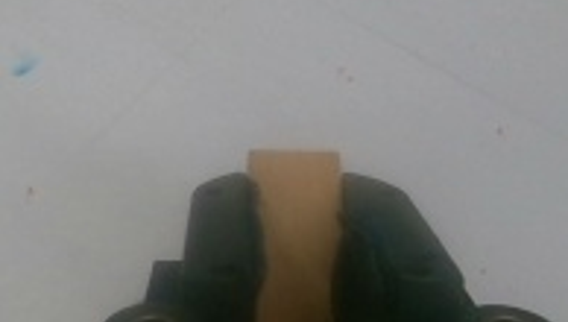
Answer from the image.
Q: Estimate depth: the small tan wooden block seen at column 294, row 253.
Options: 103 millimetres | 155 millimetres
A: 103 millimetres
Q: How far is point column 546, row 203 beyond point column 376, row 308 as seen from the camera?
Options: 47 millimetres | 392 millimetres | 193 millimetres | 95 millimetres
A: 193 millimetres
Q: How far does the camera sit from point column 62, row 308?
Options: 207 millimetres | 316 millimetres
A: 207 millimetres
